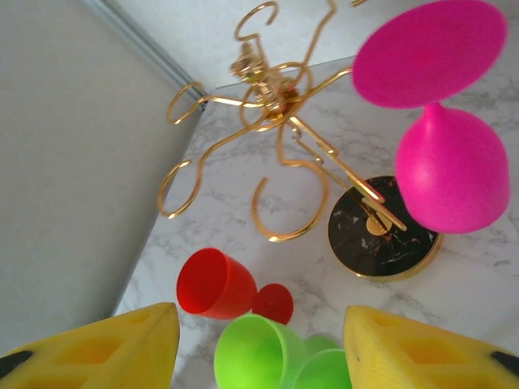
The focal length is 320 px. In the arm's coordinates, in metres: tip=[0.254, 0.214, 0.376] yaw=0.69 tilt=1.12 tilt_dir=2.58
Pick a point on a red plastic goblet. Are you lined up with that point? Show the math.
Red plastic goblet: at (212, 283)
Where the gripper would land if lowered vertically: (445, 387)
Gap right in the image ~ -0.228 m
Gap up in the image ~ 0.121 m
Image right, in the arm's axes = (cos(yaw), sin(yaw)) = (cos(0.69), sin(0.69)) = (0.771, 0.637)
Image up, in the arm's axes = (-sin(yaw), cos(yaw)) = (-0.637, 0.771)
Move = gap right * image right + gap up * image up = -0.228 * (0.771, 0.637) + 0.121 * (-0.637, 0.771) = (-0.253, -0.052) m
Goal = tip + move = (0.254, 0.214) + (-0.253, -0.052) = (0.001, 0.162) m
Length of the move = sqrt((-0.253)**2 + (-0.052)**2) = 0.258 m
Lined up (within 0.02 m)? 0.258 >= 0.02, so no
